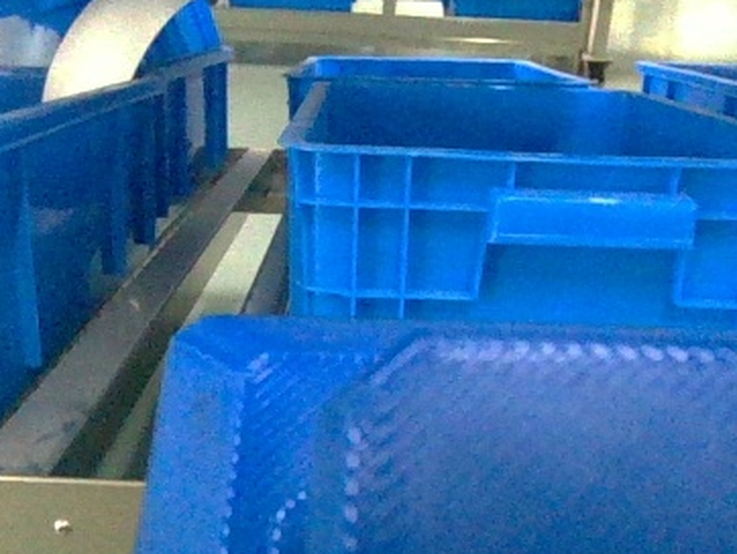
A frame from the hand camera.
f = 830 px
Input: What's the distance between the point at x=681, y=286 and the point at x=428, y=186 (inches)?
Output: It's about 5.8 in.
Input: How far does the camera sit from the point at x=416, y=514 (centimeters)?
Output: 8.4 cm from the camera.
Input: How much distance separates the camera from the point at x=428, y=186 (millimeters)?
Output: 421 mm or so.
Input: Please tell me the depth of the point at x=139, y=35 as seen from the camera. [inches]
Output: About 29.3 in.
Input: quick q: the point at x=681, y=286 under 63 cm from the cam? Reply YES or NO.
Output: YES
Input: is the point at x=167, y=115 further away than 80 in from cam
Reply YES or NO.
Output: NO
